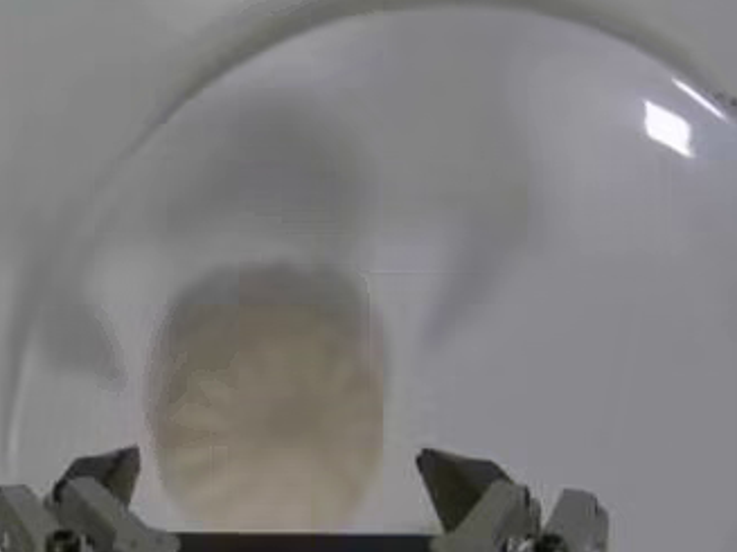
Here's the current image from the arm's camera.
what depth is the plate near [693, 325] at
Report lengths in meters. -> about 0.321 metres
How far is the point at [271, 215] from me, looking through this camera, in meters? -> about 0.275 metres
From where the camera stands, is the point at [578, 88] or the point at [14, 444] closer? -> the point at [14, 444]
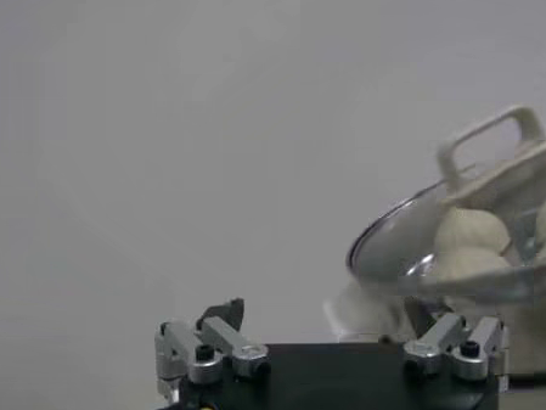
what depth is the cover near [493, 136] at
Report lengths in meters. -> about 0.649 metres
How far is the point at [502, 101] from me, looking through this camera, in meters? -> about 0.653 metres
